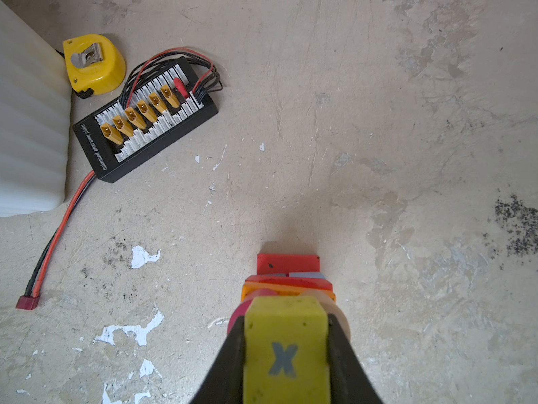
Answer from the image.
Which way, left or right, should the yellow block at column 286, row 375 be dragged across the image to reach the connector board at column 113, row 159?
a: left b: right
a
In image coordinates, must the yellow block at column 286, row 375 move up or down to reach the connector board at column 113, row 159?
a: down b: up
b
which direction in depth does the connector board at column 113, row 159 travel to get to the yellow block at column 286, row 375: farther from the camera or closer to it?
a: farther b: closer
b
